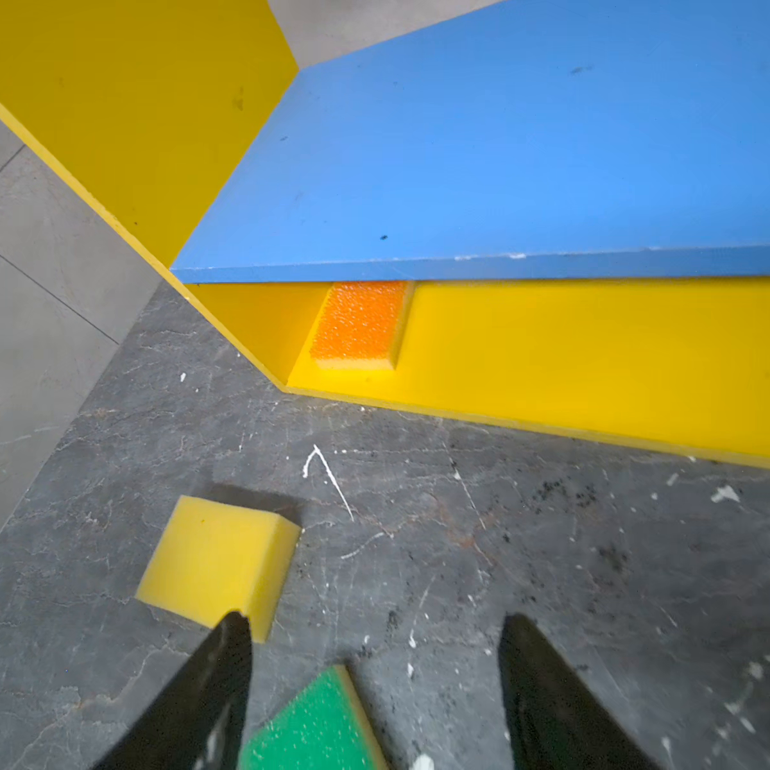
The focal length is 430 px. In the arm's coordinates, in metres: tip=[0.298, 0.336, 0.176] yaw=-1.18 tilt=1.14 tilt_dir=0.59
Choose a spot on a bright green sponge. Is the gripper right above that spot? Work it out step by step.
Bright green sponge: pixel (319, 736)
Going straight down, the gripper lands at: (501, 679)
Offset right in the image ~ -0.092 m
Offset up in the image ~ -0.021 m
Image right, in the arm's axes = (cos(yaw), sin(yaw)) = (cos(-1.18), sin(-1.18)) = (0.381, -0.925)
Image up, in the arm's axes = (-sin(yaw), cos(yaw)) = (0.925, 0.381)
Move = offset right * image right + offset up * image up = -0.092 * (0.381, -0.925) + (-0.021) * (0.925, 0.381) = (-0.054, 0.077) m
Goal = tip + move = (0.298, 0.336) + (-0.054, 0.077) = (0.244, 0.413) m
Length of the move = sqrt((-0.054)**2 + 0.077**2) = 0.094 m
Lined up (within 0.02 m)? 0.094 >= 0.02, so no
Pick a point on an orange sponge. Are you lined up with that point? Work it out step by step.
Orange sponge: pixel (358, 338)
Going straight down, the gripper lands at: (501, 679)
Offset right in the image ~ -0.067 m
Offset up in the image ~ 0.208 m
Image right, in the arm's axes = (cos(yaw), sin(yaw)) = (cos(-1.18), sin(-1.18)) = (0.381, -0.925)
Image up, in the arm's axes = (-sin(yaw), cos(yaw)) = (0.925, 0.381)
Move = offset right * image right + offset up * image up = -0.067 * (0.381, -0.925) + 0.208 * (0.925, 0.381) = (0.167, 0.141) m
Goal = tip + move = (0.298, 0.336) + (0.167, 0.141) = (0.465, 0.477) m
Length of the move = sqrt(0.167**2 + 0.141**2) = 0.219 m
Lined up (within 0.02 m)? 0.219 >= 0.02, so no
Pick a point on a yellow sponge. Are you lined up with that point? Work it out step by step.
Yellow sponge: pixel (221, 559)
Going straight down, the gripper lands at: (501, 679)
Offset right in the image ~ -0.167 m
Offset up in the image ~ 0.067 m
Image right, in the arm's axes = (cos(yaw), sin(yaw)) = (cos(-1.18), sin(-1.18)) = (0.381, -0.925)
Image up, in the arm's axes = (-sin(yaw), cos(yaw)) = (0.925, 0.381)
Move = offset right * image right + offset up * image up = -0.167 * (0.381, -0.925) + 0.067 * (0.925, 0.381) = (-0.002, 0.180) m
Goal = tip + move = (0.298, 0.336) + (-0.002, 0.180) = (0.296, 0.516) m
Length of the move = sqrt((-0.002)**2 + 0.180**2) = 0.180 m
Lined up (within 0.02 m)? 0.180 >= 0.02, so no
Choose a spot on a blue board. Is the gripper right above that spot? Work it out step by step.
Blue board: pixel (541, 137)
Going straight down, the gripper lands at: (501, 679)
Offset right in the image ~ 0.075 m
Offset up in the image ~ 0.176 m
Image right, in the arm's axes = (cos(yaw), sin(yaw)) = (cos(-1.18), sin(-1.18)) = (0.381, -0.925)
Image up, in the arm's axes = (-sin(yaw), cos(yaw)) = (0.925, 0.381)
Move = offset right * image right + offset up * image up = 0.075 * (0.381, -0.925) + 0.176 * (0.925, 0.381) = (0.191, -0.002) m
Goal = tip + move = (0.298, 0.336) + (0.191, -0.002) = (0.489, 0.334) m
Length of the move = sqrt(0.191**2 + (-0.002)**2) = 0.191 m
Lined up (within 0.02 m)? 0.191 >= 0.02, so no
